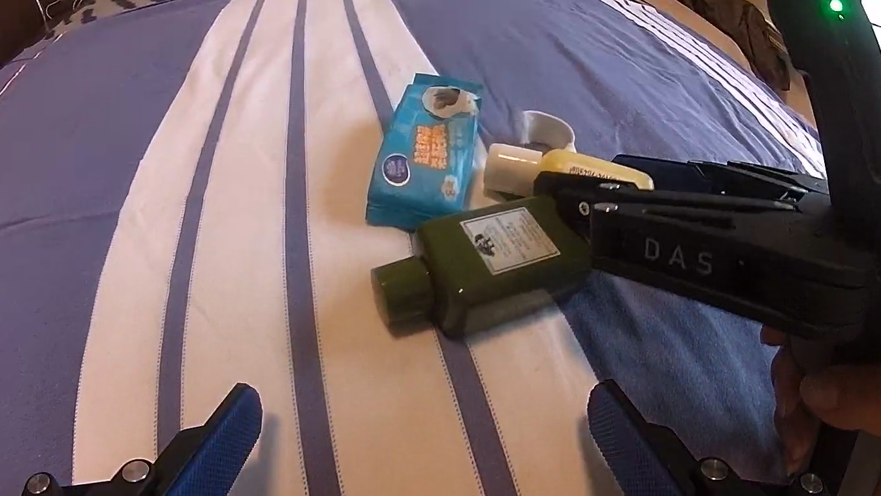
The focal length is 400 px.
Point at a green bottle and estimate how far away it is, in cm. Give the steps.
Position in the image: (490, 266)
Endpoints: (464, 213), (498, 323)
Span in the image = sqrt((498 - 464)^2 + (323 - 213)^2) = 115 px
True span ≈ 4.1 cm
Distance from the camera = focal length * true span / span in the image = 400 * 4.1 / 115 = 14.3 cm
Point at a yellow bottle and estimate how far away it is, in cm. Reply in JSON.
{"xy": [511, 168], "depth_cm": 17.6}
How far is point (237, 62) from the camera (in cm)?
26.7
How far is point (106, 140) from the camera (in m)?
0.201
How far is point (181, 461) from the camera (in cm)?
6.8
